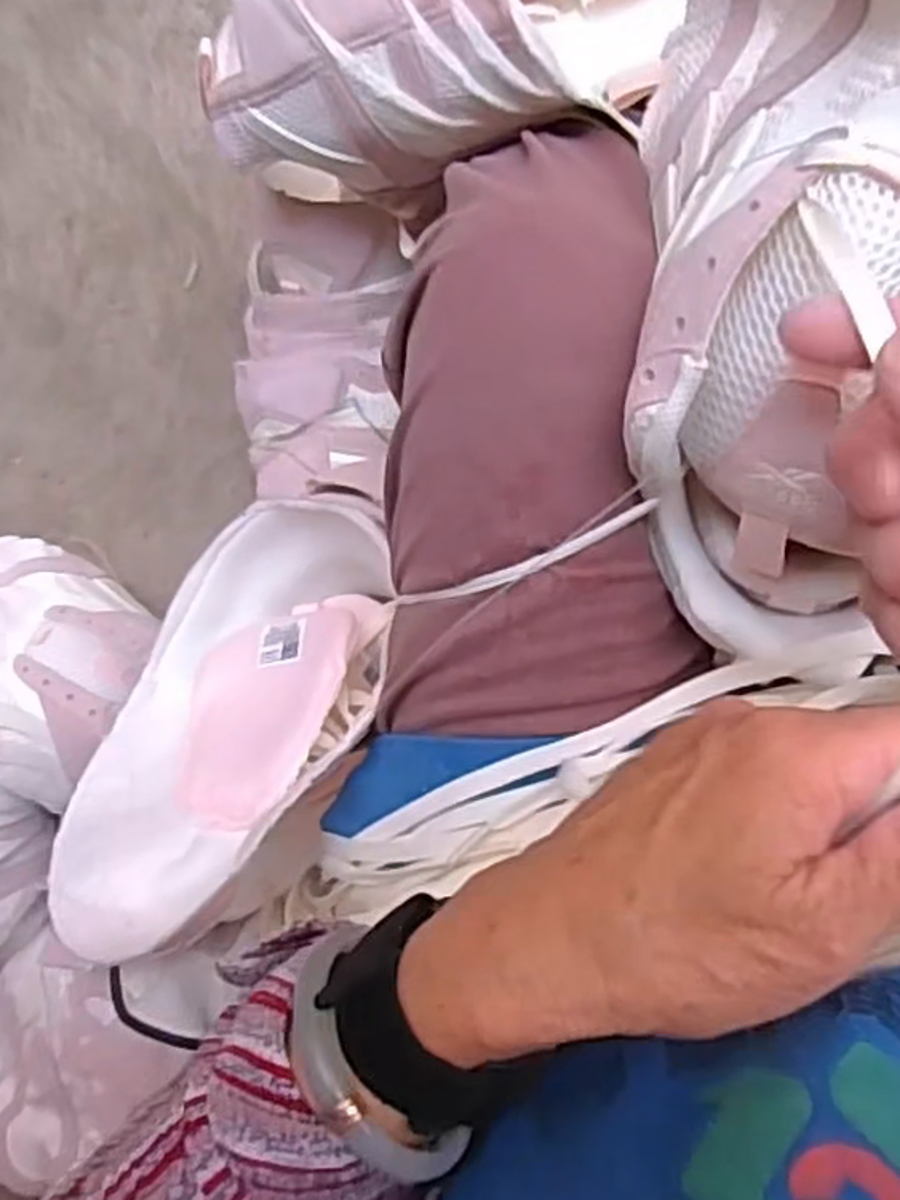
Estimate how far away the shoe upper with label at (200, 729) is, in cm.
47.2
